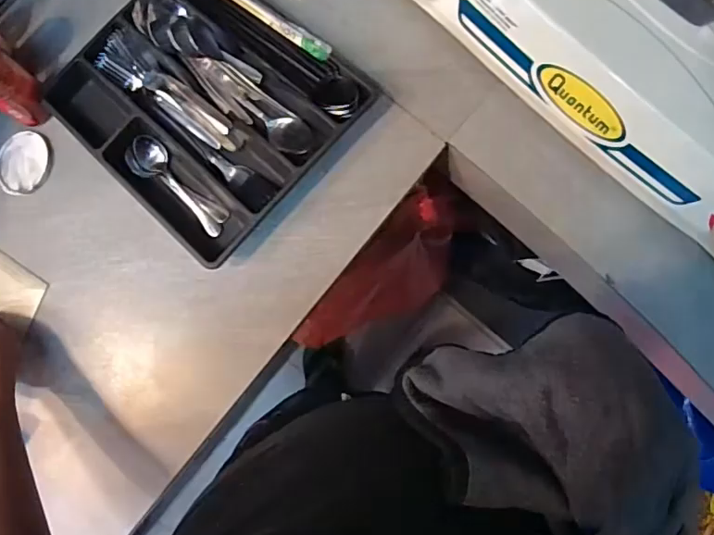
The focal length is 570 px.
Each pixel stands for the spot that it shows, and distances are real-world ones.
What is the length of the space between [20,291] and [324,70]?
16.95 inches

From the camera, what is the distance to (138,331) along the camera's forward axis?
0.592 metres

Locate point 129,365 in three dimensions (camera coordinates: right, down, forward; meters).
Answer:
(-0.252, 0.108, 0.589)

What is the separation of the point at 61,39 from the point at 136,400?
1.497 ft

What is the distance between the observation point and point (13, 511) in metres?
0.373

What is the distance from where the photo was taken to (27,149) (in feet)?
1.937

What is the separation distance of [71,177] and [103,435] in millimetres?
298

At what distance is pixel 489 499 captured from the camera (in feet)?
0.903

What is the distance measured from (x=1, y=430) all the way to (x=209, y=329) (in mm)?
248

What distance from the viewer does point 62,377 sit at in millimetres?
587

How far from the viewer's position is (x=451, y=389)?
337mm

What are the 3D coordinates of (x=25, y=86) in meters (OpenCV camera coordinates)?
(-0.363, -0.201, 0.527)

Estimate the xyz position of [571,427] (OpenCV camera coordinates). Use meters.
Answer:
(0.114, 0.084, 0.279)

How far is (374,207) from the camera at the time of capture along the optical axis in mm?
610

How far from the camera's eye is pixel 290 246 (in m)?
0.601

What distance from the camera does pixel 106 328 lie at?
1.940 feet
